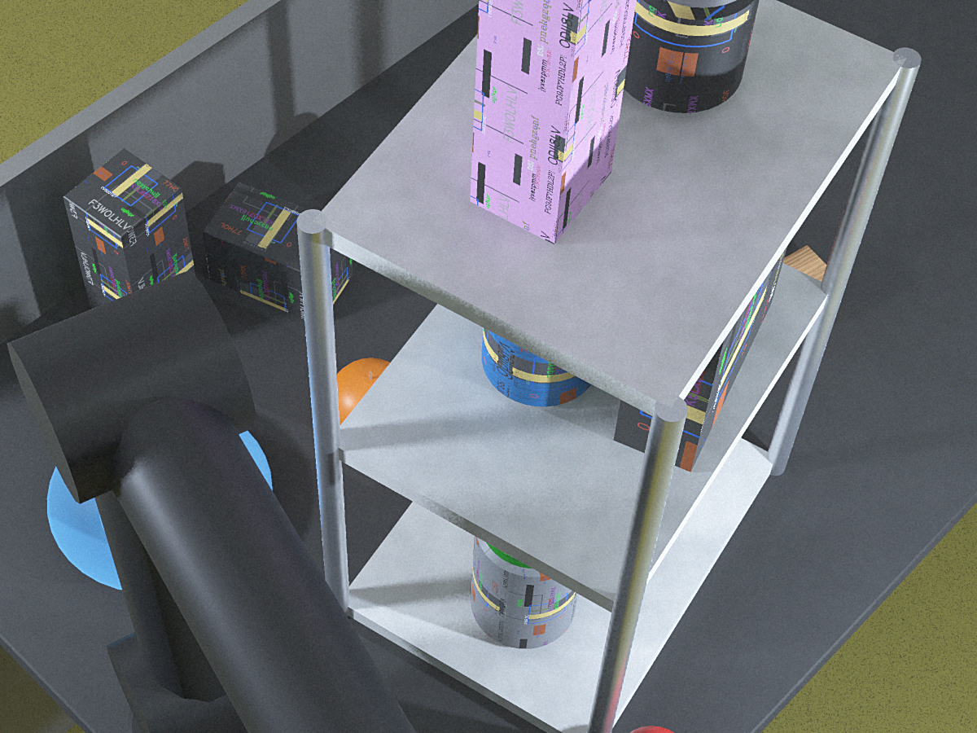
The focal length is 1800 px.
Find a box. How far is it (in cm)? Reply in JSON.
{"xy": [263, 250], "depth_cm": 165.4}
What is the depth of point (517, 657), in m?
1.495
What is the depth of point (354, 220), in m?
1.102
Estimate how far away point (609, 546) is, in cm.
126.9
